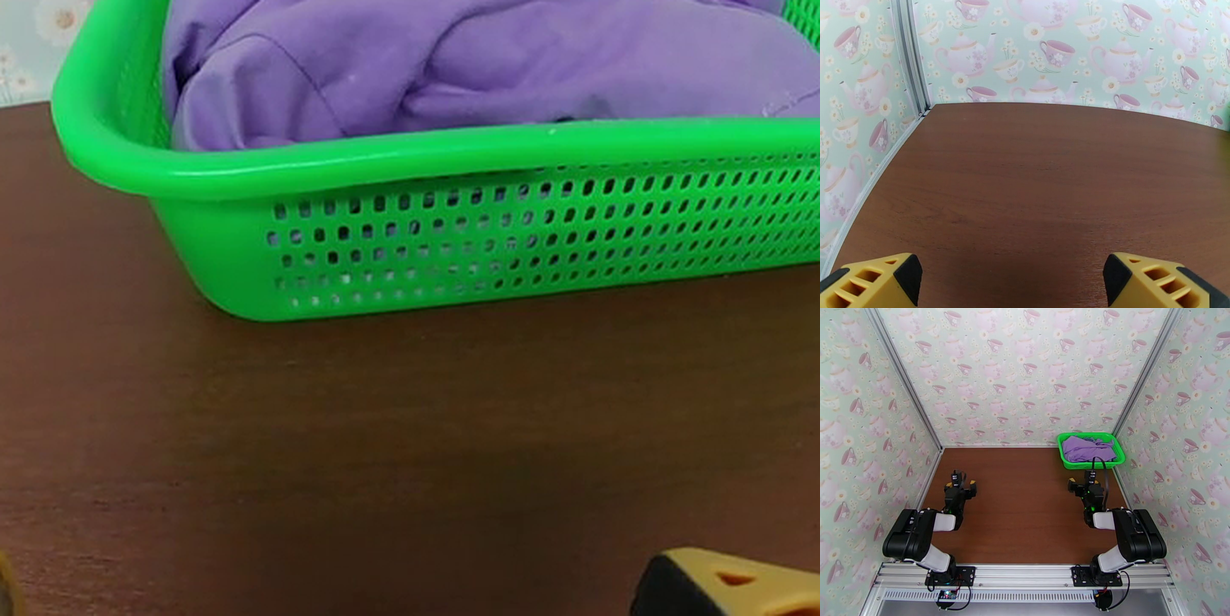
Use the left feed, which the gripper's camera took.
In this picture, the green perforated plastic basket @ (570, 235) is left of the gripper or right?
right
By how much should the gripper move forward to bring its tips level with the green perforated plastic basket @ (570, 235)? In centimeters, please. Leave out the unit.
15.1
